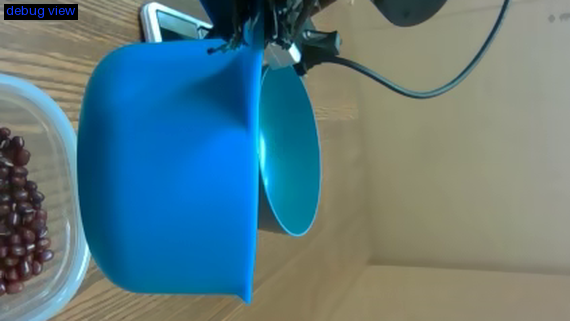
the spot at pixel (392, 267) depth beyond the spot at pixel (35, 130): 756 mm
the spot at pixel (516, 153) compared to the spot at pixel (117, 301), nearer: The spot at pixel (117, 301)
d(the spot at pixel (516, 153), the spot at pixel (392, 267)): 413 mm
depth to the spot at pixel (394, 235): 1212 mm
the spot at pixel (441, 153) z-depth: 1150 mm
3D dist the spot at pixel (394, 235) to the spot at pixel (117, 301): 987 mm
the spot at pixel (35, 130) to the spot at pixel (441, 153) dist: 1066 mm
